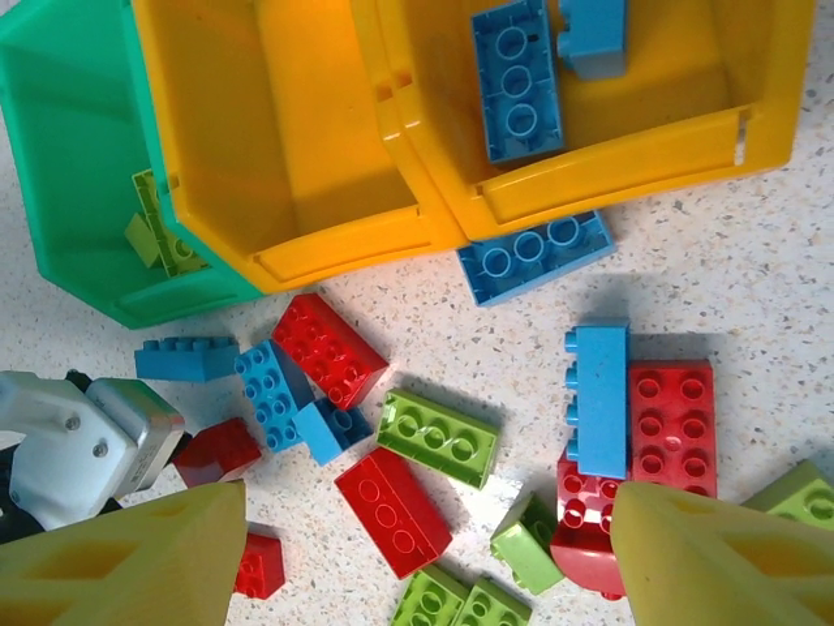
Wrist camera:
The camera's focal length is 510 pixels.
width of the long red lego at x=392, y=505 in scene	37 millimetres
distance from the long red lego at x=392, y=505 to the small dark green lego at x=800, y=496	180 millimetres
the small dark green lego at x=800, y=496 depth (from camera)	193 millimetres
depth to the long red lego at x=392, y=505	270 millimetres
the long red lego at x=392, y=505 maximum length	64 millimetres
